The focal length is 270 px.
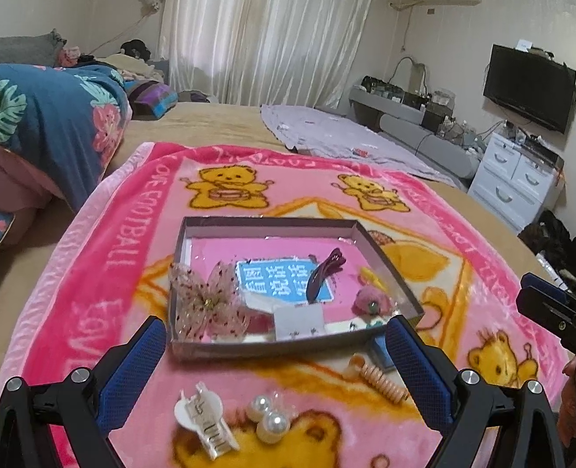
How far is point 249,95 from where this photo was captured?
2.490m

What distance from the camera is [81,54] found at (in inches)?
47.51

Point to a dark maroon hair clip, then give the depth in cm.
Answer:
(322, 273), 35.8 cm

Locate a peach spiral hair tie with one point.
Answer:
[380,381]

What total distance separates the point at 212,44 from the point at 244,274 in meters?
2.654

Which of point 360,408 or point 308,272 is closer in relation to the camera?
point 360,408

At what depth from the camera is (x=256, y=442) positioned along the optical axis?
18.4 cm

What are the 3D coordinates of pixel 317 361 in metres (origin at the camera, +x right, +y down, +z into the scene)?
(0.033, 0.139, 0.273)

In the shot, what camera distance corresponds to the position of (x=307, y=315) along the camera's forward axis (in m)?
0.295

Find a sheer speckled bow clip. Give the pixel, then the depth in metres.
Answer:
[204,304], 0.286 metres

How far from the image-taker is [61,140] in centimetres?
30.1

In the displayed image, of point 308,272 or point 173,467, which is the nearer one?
point 173,467

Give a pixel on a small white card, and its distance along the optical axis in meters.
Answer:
(298, 322), 0.287 meters

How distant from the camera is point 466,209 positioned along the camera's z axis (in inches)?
32.18

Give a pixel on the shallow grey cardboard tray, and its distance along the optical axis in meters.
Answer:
[182, 246], 0.360 meters

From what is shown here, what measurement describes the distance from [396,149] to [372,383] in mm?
1264

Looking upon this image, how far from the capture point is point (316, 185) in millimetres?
675

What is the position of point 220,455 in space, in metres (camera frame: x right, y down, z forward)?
(-0.055, 0.186, 0.165)

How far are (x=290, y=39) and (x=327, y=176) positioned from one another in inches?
92.25

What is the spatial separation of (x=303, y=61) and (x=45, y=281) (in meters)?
2.908

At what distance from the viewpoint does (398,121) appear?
2192 millimetres

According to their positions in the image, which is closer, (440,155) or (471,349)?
(471,349)
